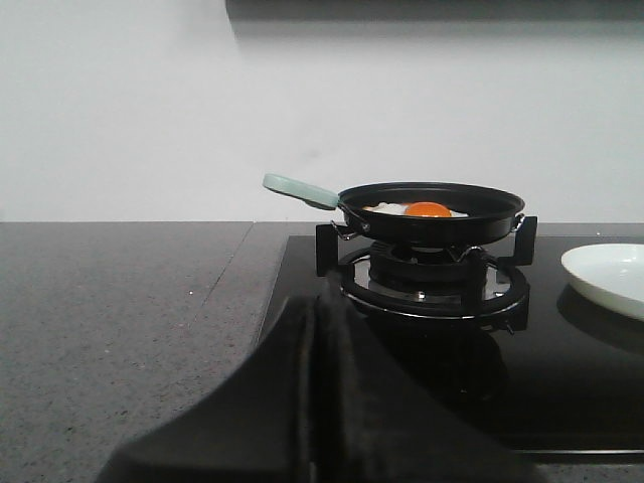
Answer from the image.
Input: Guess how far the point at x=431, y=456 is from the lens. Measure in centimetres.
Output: 5.8 centimetres
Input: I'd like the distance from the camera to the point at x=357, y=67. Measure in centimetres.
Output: 69.6 centimetres
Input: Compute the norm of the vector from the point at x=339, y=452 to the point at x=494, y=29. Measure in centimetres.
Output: 71.9 centimetres
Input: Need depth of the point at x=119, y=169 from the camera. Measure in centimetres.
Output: 73.5 centimetres
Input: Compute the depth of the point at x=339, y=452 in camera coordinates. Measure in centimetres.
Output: 7.1 centimetres
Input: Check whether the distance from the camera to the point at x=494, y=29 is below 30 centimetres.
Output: no
